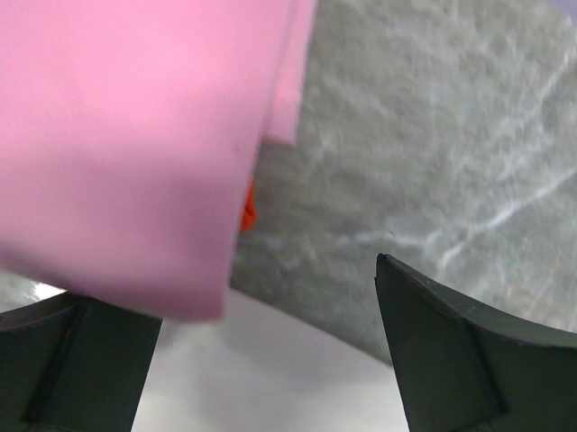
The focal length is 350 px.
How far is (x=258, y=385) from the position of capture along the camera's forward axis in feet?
0.580

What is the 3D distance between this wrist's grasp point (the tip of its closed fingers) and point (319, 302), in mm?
46

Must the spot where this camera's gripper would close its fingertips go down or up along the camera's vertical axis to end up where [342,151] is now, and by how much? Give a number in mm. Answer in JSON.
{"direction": "up", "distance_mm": 51}

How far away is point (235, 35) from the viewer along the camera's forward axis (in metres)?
0.092

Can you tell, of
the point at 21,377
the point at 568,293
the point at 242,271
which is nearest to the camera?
the point at 21,377

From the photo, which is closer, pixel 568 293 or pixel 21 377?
pixel 21 377

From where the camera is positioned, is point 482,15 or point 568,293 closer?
point 482,15

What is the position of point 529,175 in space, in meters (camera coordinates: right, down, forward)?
(0.142, -0.025, 0.204)

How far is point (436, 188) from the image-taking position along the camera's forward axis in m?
0.190

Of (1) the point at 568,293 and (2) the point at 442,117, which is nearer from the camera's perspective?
(2) the point at 442,117

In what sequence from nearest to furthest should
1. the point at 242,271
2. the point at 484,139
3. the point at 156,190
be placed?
1. the point at 156,190
2. the point at 242,271
3. the point at 484,139

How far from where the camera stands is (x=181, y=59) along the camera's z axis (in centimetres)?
8.9

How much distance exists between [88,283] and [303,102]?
0.395ft

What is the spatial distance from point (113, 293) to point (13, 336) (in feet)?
0.098

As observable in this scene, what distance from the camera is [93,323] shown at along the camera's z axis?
9.0 centimetres

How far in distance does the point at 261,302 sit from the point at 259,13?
125 mm

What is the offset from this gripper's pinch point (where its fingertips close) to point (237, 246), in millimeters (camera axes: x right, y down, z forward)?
(-17, -5, 17)

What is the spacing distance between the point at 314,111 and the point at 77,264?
0.122 m

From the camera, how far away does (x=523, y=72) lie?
195 mm

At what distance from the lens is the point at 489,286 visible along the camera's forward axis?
0.206m

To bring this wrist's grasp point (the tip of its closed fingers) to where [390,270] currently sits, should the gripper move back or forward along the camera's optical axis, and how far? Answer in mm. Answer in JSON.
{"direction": "back", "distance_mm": 22}

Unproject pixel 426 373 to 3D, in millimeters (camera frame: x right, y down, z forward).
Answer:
(38, 42, 95)

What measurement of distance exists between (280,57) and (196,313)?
76 mm

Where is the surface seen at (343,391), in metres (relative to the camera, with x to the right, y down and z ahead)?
(0.030, 0.094, 0.189)

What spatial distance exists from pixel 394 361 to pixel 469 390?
52 millimetres

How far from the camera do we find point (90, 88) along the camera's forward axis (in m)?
0.085

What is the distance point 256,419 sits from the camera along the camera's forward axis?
0.586 feet
